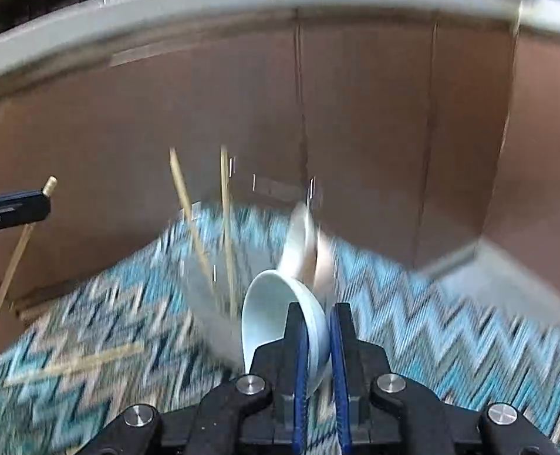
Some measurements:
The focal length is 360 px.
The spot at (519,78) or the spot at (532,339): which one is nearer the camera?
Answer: The spot at (532,339)
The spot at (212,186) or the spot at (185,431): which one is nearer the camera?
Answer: The spot at (185,431)
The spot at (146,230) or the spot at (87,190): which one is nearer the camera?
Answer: The spot at (87,190)
